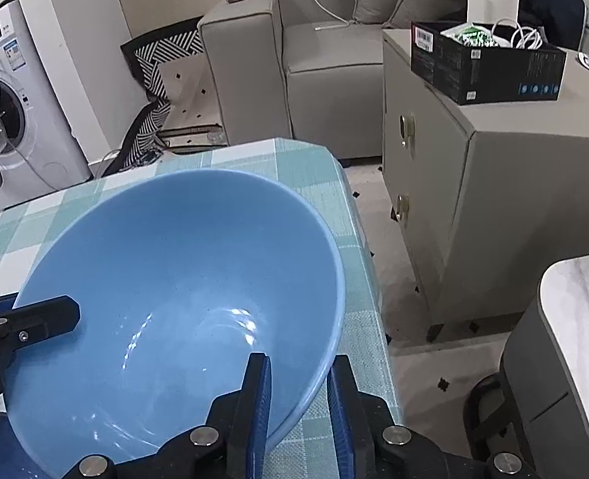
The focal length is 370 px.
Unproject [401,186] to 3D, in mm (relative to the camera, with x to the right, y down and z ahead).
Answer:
(211, -107, 699)

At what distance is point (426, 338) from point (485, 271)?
0.268 metres

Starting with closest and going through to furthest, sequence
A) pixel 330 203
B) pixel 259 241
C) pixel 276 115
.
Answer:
pixel 259 241, pixel 330 203, pixel 276 115

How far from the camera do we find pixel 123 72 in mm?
1369

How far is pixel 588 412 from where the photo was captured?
235mm

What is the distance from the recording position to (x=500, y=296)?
53.1 centimetres

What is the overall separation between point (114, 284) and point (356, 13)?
4.331 ft

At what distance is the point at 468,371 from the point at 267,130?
797 millimetres

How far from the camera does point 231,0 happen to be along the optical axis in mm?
875

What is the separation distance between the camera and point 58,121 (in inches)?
44.50

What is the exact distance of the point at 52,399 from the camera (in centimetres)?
13.7

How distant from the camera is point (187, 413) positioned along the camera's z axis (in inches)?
7.03

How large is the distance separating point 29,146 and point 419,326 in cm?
149.8

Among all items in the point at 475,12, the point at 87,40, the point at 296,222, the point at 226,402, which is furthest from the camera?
the point at 87,40

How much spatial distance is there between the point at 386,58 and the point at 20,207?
69.8cm

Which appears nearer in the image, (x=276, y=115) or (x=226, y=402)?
(x=226, y=402)

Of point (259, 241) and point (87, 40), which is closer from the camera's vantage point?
point (259, 241)

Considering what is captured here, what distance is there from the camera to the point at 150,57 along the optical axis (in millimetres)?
1471

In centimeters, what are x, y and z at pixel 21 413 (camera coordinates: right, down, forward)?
(-12.0, 7.2, 11.3)

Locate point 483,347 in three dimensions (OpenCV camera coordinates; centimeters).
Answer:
(39.3, 21.5, 66.3)

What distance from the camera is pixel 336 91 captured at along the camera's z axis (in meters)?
0.896

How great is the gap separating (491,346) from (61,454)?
2.494 feet

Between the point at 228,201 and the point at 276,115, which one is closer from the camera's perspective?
the point at 228,201
